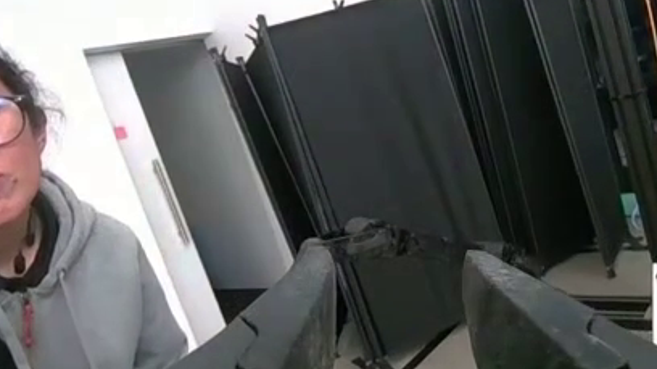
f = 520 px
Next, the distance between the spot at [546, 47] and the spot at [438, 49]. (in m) 0.58 m
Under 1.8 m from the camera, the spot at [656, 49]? Nope
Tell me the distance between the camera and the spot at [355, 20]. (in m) 2.65 m
